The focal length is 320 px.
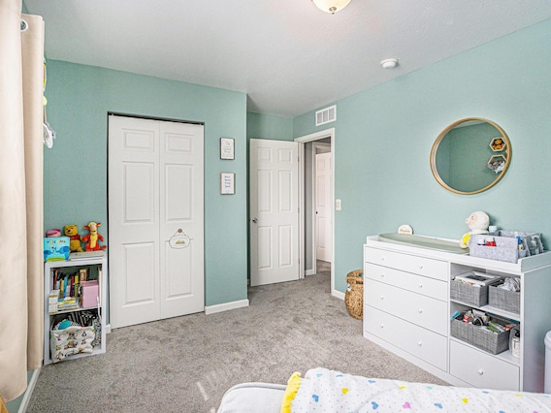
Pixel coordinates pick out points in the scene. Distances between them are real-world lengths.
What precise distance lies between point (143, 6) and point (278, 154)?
288 cm

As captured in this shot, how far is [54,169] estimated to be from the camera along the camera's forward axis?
2.86 meters

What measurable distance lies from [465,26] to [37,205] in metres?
2.95

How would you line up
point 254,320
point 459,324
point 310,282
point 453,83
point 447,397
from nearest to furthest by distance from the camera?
point 447,397
point 459,324
point 453,83
point 254,320
point 310,282

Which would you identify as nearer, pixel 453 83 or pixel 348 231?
pixel 453 83

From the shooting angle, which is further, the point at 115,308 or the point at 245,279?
the point at 245,279

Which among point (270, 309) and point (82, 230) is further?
point (270, 309)

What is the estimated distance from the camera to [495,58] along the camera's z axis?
2431 millimetres

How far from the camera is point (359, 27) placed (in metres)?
2.28

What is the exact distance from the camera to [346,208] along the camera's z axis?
396 cm

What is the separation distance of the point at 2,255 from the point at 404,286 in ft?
8.50

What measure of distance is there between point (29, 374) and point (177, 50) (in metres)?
2.61

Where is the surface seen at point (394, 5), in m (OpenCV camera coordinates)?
(0.75, -1.27, 2.00)

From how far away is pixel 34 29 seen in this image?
1677mm

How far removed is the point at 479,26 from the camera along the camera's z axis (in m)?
2.25

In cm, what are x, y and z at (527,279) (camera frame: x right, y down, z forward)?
(153, 44, 192)

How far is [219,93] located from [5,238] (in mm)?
2670

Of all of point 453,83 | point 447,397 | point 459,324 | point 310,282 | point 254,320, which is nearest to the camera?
point 447,397

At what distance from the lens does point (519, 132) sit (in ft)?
7.56

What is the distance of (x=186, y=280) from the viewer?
139 inches

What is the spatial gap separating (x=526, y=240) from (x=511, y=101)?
3.44ft

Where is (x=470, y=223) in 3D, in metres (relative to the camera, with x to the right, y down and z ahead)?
(1.54, 0.13, 2.49)

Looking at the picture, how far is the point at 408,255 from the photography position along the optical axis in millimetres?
2565
